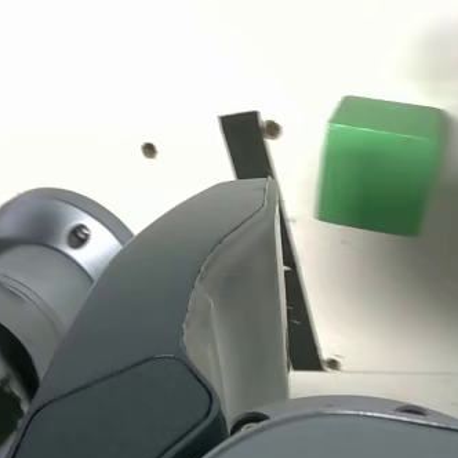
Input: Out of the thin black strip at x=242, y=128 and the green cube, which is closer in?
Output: green cube
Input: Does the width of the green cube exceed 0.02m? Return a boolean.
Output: true
